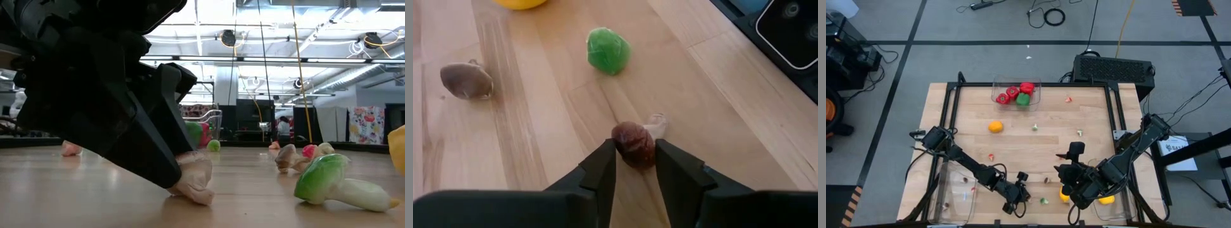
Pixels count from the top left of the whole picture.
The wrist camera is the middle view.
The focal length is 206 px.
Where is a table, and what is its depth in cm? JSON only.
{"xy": [539, 146], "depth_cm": 12.5}
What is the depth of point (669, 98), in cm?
13.2
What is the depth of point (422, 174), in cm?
12.4
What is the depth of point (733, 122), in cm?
12.1
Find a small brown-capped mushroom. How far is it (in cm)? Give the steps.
Pixel: (634, 145)
Edges: (637, 123), (648, 168)
Size in pixels = sqrt((648 - 637)**2 + (168 - 123)**2) = 46 px
Actual size ~ 2.4 cm
Distance = focal length * actual size / size in pixels = 206 * 2.4 / 46 = 10.7 cm
